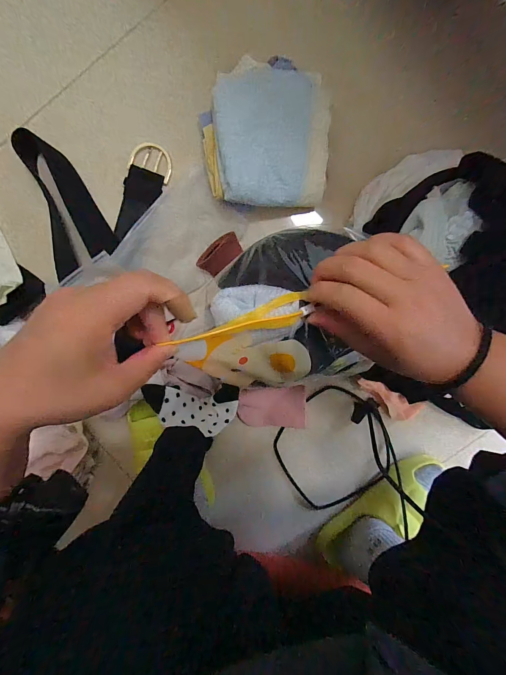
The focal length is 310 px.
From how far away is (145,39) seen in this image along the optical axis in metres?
0.41

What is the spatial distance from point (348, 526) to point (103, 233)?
1.940 feet

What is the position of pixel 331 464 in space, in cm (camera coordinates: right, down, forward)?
(13.1, 21.2, 51.6)

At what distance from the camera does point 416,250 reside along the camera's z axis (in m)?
0.20

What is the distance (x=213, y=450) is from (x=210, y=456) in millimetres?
11

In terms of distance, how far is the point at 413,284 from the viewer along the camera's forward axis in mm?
191

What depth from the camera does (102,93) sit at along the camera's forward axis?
1.365 feet

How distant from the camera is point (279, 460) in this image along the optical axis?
0.51 m

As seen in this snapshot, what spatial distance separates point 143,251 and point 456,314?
0.39 m

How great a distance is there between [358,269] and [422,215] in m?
0.19

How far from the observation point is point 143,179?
0.44 m

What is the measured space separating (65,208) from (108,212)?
5.4cm

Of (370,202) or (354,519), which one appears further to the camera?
(354,519)

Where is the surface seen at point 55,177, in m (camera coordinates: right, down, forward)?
(-0.263, -0.213, 0.412)

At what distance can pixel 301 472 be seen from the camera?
20.36 inches

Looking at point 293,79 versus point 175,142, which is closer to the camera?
point 293,79

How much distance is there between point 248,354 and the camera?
25.2 centimetres

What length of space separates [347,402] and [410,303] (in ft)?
1.14

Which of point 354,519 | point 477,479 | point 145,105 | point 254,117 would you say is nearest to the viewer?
point 477,479

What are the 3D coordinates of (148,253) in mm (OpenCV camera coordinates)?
(-149, -119, 439)

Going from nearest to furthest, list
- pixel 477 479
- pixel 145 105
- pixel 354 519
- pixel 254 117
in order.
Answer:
pixel 477 479
pixel 254 117
pixel 145 105
pixel 354 519

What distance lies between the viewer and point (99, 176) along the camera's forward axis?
43.2cm

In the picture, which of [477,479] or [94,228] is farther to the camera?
[94,228]
